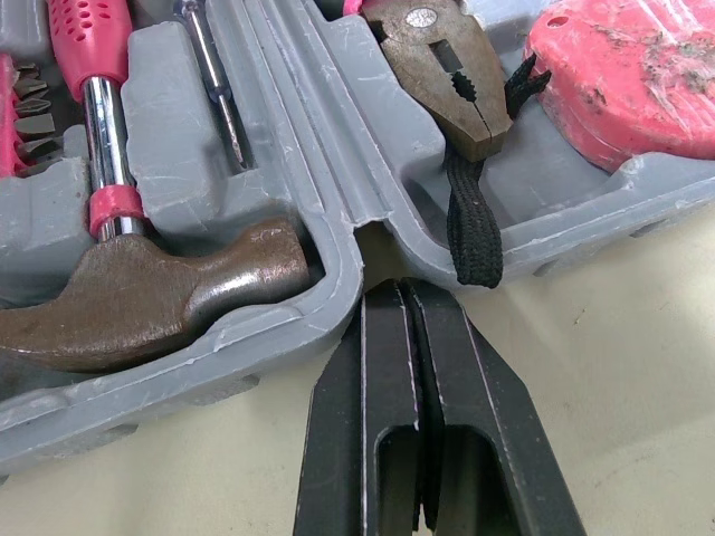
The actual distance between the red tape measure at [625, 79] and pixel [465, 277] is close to 6.4 cm.
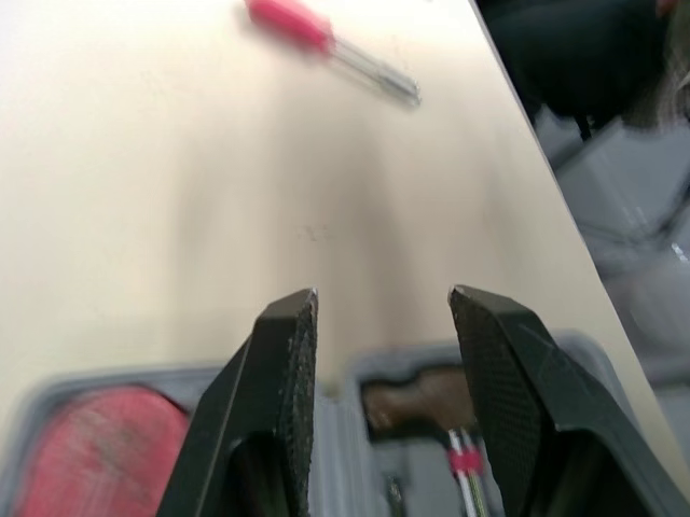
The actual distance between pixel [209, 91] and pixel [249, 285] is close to 17.4 cm.
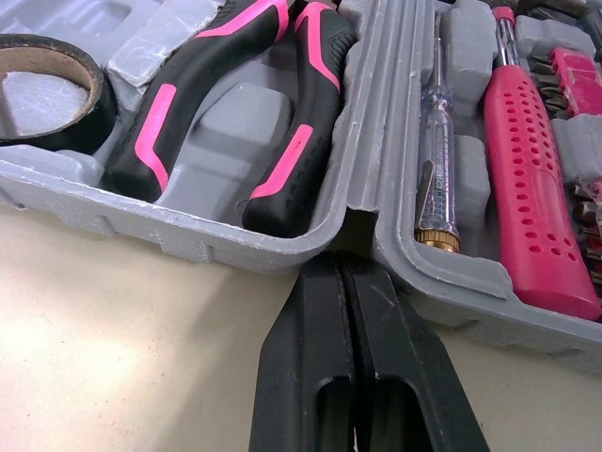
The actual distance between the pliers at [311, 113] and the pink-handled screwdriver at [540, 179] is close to 7.0 cm.
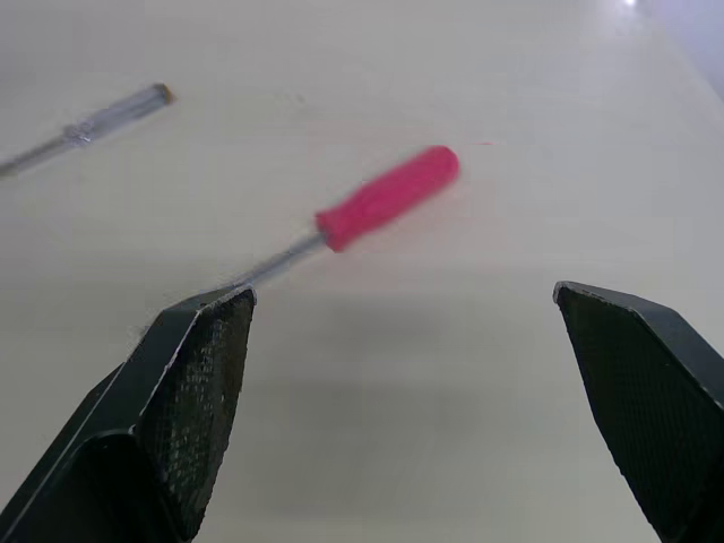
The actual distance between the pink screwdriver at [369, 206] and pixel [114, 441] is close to 16.3 cm.
